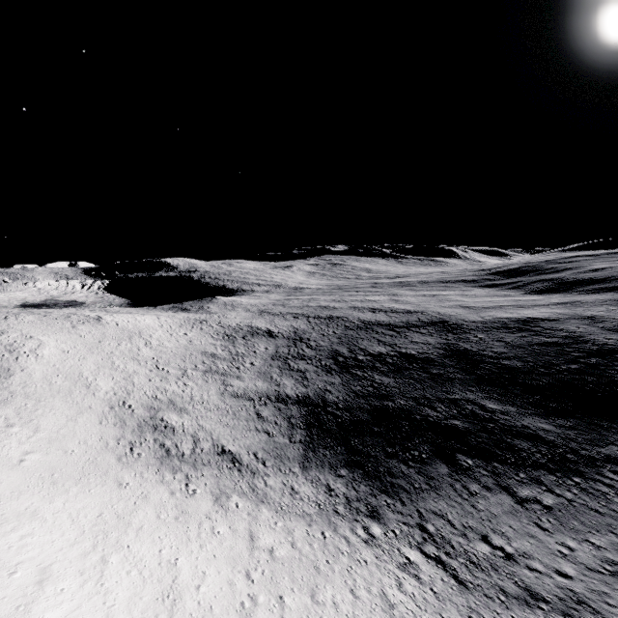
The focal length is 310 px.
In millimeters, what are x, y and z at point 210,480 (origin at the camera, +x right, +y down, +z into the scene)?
(-10090, 17473, 31500)

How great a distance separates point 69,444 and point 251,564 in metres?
22.8

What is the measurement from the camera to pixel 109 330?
58062 mm

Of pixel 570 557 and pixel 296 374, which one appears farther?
pixel 296 374

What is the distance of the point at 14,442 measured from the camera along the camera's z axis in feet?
95.4

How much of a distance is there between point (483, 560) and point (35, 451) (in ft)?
128

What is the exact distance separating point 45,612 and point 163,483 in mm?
14366

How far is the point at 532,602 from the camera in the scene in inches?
741

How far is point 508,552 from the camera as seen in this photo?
879 inches

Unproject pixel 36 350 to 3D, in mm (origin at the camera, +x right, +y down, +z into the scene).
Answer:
(-38982, 5865, 44156)

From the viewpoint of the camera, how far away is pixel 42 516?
2253 centimetres

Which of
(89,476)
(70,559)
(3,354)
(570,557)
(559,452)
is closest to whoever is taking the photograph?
(70,559)

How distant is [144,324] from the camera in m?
66.8

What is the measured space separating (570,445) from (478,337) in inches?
1297

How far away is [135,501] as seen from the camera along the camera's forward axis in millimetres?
26750

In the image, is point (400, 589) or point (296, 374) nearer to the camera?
point (400, 589)

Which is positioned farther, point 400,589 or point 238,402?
point 238,402

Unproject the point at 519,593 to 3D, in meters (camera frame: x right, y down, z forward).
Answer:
(13.27, 17.89, 19.44)

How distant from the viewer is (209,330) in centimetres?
7331

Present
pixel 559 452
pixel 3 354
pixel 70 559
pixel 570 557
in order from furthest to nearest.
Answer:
pixel 3 354 → pixel 559 452 → pixel 570 557 → pixel 70 559

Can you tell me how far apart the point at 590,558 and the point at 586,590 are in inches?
109

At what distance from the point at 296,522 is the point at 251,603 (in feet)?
28.4

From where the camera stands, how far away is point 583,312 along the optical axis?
2751 inches
